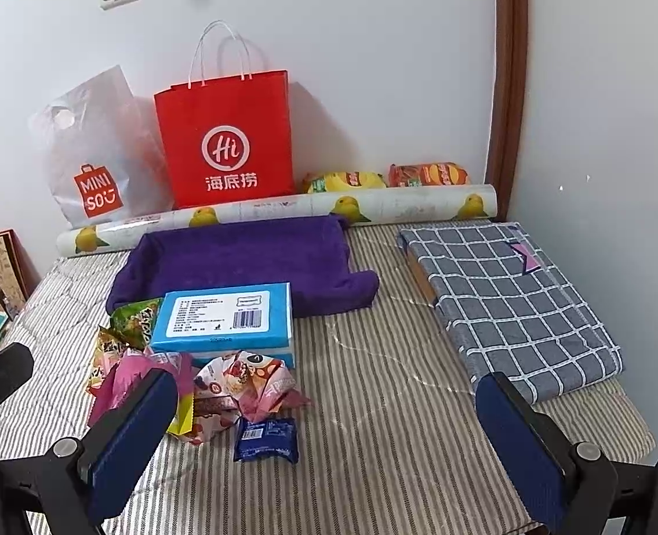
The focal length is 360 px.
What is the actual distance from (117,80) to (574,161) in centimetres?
83.6

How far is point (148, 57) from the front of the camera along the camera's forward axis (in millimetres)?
556

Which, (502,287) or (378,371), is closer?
(378,371)

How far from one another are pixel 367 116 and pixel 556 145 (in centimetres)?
39.5

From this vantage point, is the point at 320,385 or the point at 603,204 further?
the point at 603,204

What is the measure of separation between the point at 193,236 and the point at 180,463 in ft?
1.306

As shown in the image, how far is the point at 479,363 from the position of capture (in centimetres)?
34.1

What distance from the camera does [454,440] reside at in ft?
1.003

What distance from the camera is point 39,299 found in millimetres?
490

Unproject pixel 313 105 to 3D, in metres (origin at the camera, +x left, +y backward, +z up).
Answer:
(0.030, -0.671, 0.326)

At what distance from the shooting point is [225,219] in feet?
1.948

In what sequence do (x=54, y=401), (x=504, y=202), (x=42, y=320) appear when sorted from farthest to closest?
(x=504, y=202) > (x=42, y=320) > (x=54, y=401)

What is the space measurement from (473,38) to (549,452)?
80.7cm

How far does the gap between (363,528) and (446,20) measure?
0.837m

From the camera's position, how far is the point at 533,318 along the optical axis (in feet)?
1.331

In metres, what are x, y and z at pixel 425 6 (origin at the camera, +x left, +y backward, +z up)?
(-0.197, -0.565, 0.529)

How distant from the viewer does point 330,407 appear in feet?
1.132

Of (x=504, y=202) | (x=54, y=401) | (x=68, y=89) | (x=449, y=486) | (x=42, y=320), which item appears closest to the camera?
(x=449, y=486)

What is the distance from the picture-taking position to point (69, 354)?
0.393 metres

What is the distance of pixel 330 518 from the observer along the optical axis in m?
0.250

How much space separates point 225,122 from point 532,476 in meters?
0.609

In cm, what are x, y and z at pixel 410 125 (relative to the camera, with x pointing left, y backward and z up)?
(-17.5, -71.5, 30.7)

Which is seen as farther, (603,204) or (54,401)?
(603,204)
